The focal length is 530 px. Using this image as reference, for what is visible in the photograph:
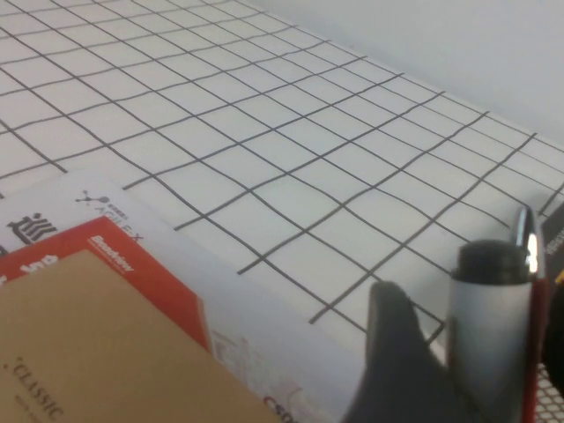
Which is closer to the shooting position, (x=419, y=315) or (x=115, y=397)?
(x=115, y=397)

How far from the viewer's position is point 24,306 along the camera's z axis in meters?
0.207

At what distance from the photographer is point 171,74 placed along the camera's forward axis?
0.458 metres

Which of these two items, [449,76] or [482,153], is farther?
[449,76]

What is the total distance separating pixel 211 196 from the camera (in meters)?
0.331

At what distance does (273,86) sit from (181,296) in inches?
11.26

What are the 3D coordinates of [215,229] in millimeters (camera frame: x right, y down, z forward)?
(-34, 7, 307)

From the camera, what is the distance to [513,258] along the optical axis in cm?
10.9

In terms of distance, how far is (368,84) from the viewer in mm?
514

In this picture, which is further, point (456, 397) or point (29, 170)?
point (29, 170)

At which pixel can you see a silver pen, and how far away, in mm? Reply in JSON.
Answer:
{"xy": [494, 335], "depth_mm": 108}

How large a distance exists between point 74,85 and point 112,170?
12.0 cm

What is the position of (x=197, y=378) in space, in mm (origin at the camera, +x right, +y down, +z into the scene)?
(-28, 58, 192)

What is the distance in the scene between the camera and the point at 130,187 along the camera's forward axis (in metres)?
0.323

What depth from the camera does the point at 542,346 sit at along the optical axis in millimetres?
119

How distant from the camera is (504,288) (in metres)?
0.108

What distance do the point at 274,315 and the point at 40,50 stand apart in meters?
0.335

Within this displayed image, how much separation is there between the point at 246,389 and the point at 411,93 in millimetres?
392
